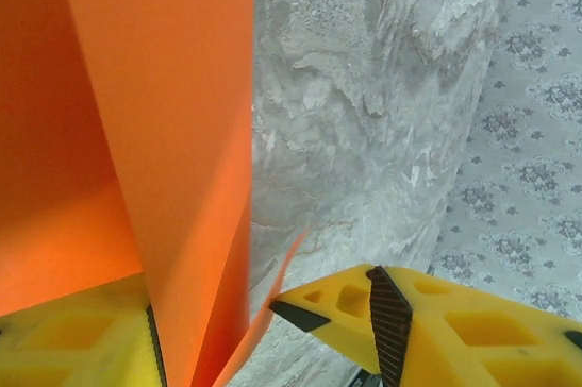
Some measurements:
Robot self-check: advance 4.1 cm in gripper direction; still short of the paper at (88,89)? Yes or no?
No.

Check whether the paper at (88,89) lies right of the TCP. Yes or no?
No.

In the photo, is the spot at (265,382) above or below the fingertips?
Below.

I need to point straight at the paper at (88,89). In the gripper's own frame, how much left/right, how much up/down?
Left 4.4 cm / up 4.0 cm.

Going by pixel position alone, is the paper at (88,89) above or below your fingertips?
Above.

